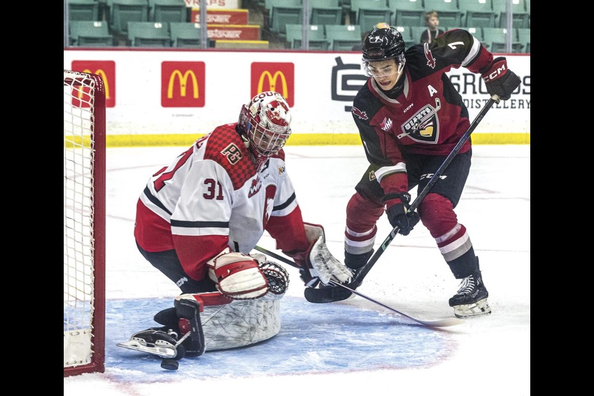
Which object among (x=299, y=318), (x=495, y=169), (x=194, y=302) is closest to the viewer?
(x=194, y=302)

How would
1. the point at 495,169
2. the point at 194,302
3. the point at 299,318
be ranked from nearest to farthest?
the point at 194,302
the point at 299,318
the point at 495,169

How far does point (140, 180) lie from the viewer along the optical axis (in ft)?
35.5

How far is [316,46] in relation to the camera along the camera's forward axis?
14375 mm

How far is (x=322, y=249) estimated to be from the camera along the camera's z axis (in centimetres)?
550

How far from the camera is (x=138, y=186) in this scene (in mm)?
10437

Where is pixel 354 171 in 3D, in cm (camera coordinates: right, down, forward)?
(41, -19, 1212)

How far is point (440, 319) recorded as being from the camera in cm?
577

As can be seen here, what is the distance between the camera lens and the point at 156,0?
46.9ft

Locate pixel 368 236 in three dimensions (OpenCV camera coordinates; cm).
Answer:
(28, 15, 660)

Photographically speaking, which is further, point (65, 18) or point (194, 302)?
point (65, 18)

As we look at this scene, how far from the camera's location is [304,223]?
5598mm

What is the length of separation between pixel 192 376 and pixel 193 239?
38cm

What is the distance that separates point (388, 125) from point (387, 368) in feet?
5.22

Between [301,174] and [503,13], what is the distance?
397cm

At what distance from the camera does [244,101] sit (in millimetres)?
13633

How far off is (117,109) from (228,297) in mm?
8758

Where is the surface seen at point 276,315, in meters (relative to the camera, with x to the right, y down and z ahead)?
(-0.06, 0.37, 5.31)

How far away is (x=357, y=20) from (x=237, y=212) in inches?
405

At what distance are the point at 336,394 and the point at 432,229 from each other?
66.4 inches

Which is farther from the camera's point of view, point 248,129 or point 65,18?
point 65,18

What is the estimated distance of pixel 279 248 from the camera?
18.5ft
